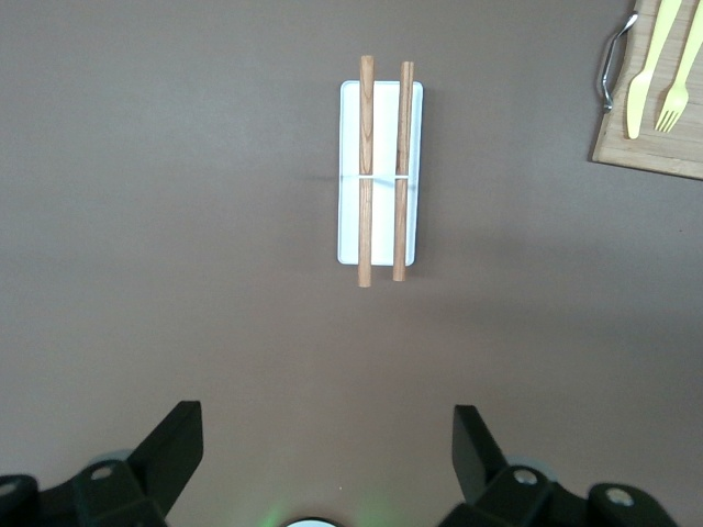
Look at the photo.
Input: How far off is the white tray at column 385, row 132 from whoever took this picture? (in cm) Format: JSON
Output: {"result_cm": 55.7}
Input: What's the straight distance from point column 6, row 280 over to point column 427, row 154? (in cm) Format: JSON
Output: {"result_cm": 64.0}
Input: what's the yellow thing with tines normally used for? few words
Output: picking up food
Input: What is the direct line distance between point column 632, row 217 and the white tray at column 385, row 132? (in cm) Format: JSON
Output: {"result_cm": 35.5}
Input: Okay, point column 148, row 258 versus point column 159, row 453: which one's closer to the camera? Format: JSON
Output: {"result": "point column 159, row 453"}
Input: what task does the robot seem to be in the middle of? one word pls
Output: Tidying
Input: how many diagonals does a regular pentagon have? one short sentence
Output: A regular pentagon has five diagonals.
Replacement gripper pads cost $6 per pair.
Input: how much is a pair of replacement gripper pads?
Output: A pair of replacement gripper pads costs $6.
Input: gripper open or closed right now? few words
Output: open, fingers apart
